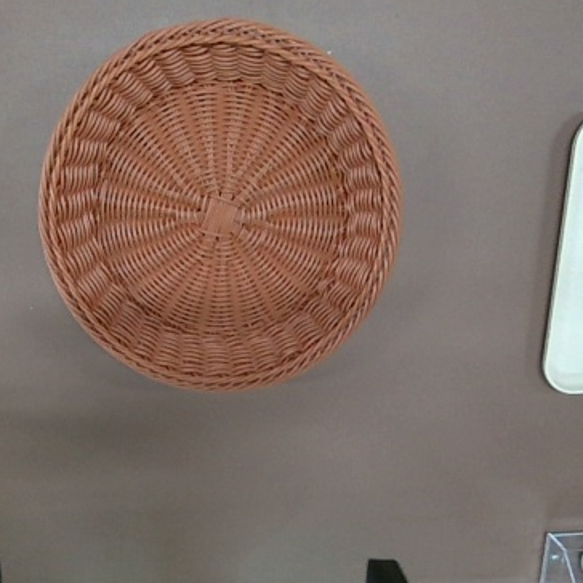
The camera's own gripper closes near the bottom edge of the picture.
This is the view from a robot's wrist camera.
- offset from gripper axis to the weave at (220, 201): right by 0.2cm, up by 13.5cm
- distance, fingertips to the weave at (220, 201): 42.7cm
